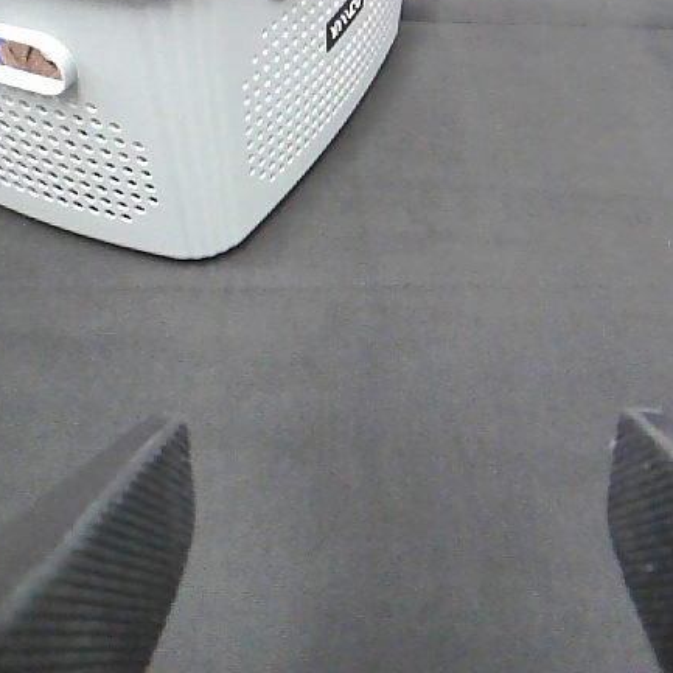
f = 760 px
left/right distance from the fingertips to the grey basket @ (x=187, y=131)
10.6cm to the left

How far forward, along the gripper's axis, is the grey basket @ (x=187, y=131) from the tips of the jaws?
About 29.8cm

